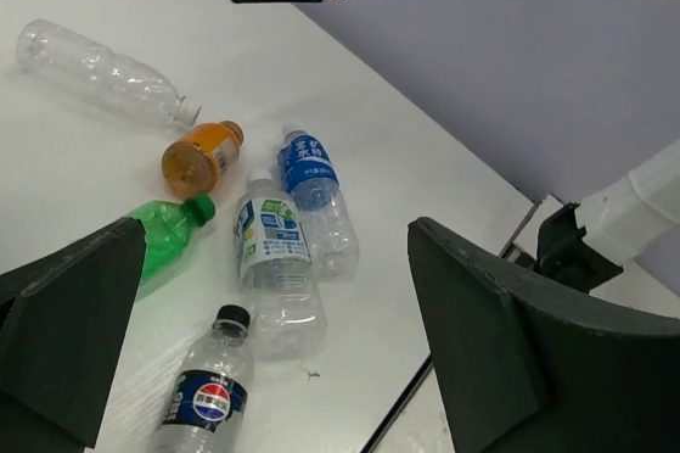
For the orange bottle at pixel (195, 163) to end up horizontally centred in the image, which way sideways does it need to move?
right
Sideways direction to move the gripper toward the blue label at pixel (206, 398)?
left
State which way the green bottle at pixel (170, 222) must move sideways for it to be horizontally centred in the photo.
right
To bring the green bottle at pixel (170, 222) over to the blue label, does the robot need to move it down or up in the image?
down
